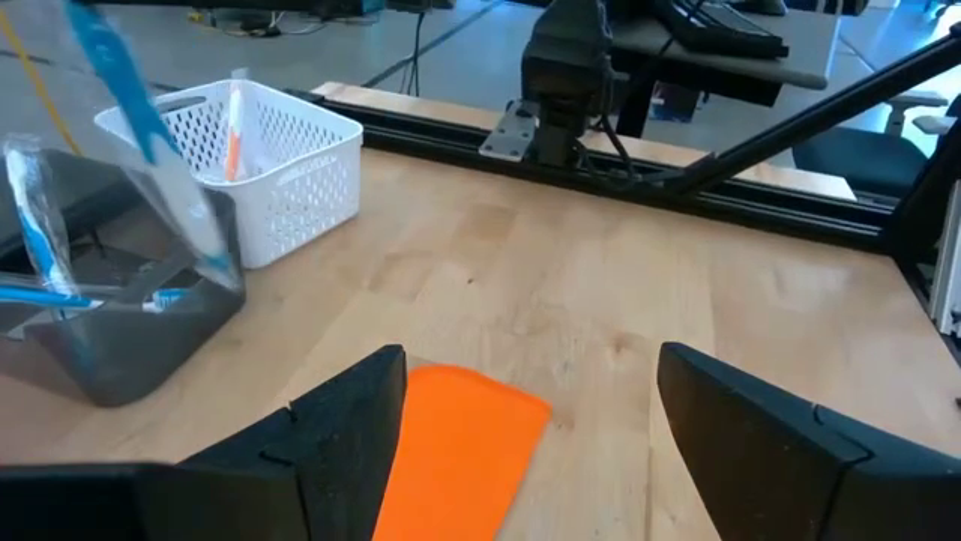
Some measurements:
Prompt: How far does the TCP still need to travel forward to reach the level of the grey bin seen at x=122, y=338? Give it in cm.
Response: That'd be 14.5 centimeters.

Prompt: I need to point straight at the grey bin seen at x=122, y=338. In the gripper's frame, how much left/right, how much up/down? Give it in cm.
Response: You'd move 21.5 centimeters to the left and 7.1 centimeters down.

